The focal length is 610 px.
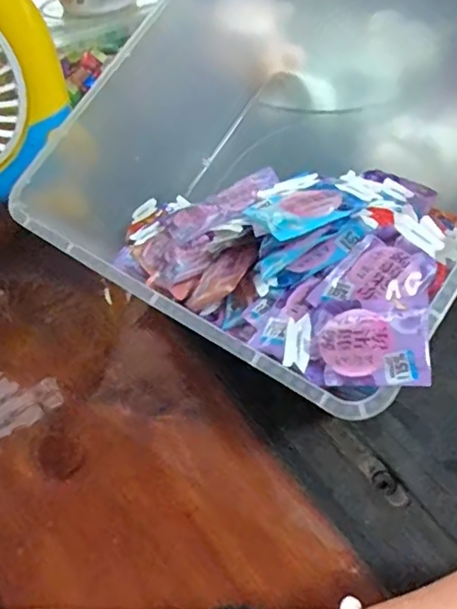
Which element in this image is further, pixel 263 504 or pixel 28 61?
pixel 28 61

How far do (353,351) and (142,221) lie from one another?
272 millimetres

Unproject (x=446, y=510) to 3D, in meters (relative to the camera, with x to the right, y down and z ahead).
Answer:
(0.140, 0.132, 0.393)

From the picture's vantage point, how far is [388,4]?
598 mm

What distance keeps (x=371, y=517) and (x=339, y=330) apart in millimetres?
140

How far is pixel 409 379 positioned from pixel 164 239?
25.4 cm

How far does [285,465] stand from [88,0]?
53.0cm

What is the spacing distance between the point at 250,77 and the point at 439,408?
1.183 ft

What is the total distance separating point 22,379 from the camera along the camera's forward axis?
2.554 feet

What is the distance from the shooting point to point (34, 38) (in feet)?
1.702

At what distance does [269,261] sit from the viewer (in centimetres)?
36.2

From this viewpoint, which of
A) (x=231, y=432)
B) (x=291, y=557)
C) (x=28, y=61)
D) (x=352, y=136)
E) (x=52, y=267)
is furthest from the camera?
(x=52, y=267)

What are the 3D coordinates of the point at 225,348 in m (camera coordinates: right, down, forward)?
(-0.002, 0.025, 0.345)

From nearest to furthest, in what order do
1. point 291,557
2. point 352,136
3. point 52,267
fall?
point 291,557 → point 352,136 → point 52,267

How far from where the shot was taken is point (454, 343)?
46.2 cm

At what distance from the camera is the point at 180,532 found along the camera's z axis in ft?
1.260

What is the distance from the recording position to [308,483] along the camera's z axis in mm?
409

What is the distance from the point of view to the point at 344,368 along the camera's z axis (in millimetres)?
322

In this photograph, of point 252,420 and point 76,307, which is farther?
point 76,307

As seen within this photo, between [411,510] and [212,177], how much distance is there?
0.330 metres

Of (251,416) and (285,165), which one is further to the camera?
(285,165)

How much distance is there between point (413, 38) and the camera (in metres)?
0.620

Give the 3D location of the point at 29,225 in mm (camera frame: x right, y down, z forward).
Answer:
(-138, -55, 423)
